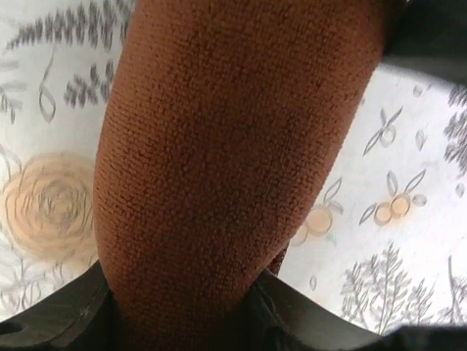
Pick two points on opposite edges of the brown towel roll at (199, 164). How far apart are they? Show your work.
Physical size ≈ 5.0 cm
Edge pixels: (102, 127), (309, 207)
Apparent size = √((309 - 102)² + (207 - 127)²) = 222 px
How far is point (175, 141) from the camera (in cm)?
8.8
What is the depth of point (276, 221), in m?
0.094
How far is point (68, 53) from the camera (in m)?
0.131
